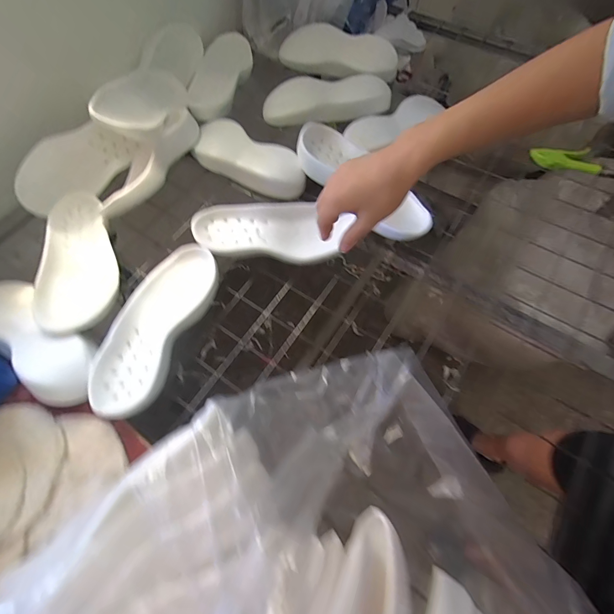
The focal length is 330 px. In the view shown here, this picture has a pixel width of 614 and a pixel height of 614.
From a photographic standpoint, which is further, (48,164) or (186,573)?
(48,164)

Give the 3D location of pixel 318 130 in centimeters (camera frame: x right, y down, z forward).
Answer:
(2.3, -34.7, 65.4)

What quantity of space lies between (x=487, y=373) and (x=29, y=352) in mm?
1338

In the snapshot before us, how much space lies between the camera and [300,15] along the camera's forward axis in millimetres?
867

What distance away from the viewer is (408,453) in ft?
1.572

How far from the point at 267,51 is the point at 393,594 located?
3.715 feet

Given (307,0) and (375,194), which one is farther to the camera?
(307,0)

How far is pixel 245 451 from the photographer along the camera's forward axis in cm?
41.1

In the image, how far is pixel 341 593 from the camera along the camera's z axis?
34.5 centimetres

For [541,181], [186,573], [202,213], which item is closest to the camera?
[186,573]

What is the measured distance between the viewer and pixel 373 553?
1.242ft

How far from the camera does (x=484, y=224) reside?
1136mm

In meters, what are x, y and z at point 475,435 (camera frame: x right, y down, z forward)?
(0.580, 0.445, 1.147)

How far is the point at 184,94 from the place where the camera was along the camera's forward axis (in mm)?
786

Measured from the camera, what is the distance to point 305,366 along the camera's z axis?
4.231ft

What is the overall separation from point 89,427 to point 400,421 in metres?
0.465

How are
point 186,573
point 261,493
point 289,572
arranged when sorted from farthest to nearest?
1. point 261,493
2. point 186,573
3. point 289,572

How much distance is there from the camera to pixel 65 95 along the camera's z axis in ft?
2.629

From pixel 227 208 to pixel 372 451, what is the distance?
19.53 inches

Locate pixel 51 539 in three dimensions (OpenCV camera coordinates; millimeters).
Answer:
(-310, 283, 404)

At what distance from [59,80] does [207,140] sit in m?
0.411

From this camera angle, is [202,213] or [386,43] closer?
[202,213]

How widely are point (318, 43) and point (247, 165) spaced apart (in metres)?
0.418
